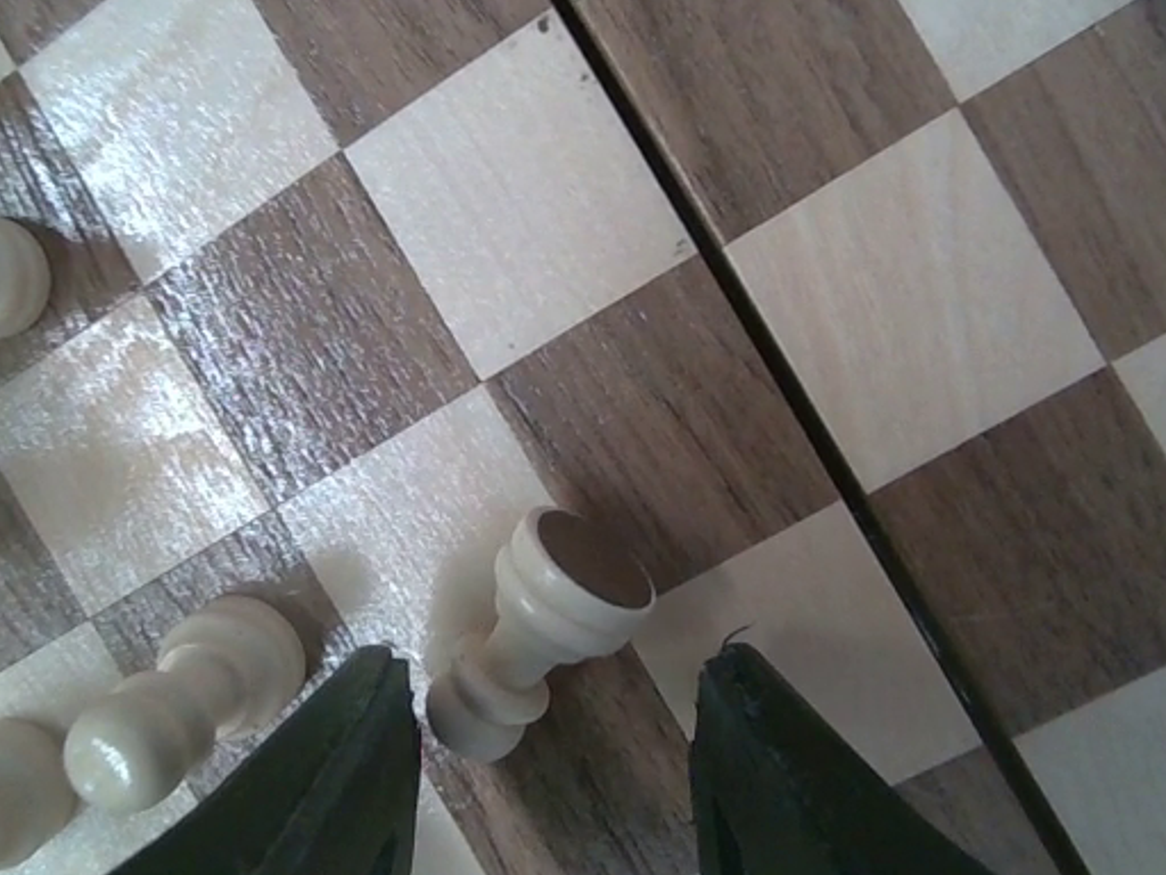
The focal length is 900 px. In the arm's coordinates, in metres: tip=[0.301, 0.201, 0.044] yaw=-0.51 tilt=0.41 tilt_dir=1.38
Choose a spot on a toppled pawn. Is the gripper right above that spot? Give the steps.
Toppled pawn: pixel (575, 593)
Spot straight below the gripper: (552, 690)
Gap right in the picture ≈ 0.003 m
Gap up in the picture ≈ 0.013 m
Picture right, in the arm's axes = (cos(yaw), sin(yaw)) = (cos(-0.51), sin(-0.51)) = (0.873, -0.488)
Picture up, in the arm's axes = (-sin(yaw), cos(yaw)) = (0.488, 0.873)
Move = gap right × picture right + gap up × picture up = 0.003 × (0.873, -0.488) + 0.013 × (0.488, 0.873) = (0.009, 0.010) m
Target = tip + move = (0.301, 0.201) + (0.009, 0.010) = (0.310, 0.211) m
Length of the move = √(0.009² + 0.010²) = 0.013 m
Lined up (within 0.02 m)? 0.013 < 0.02, so yes
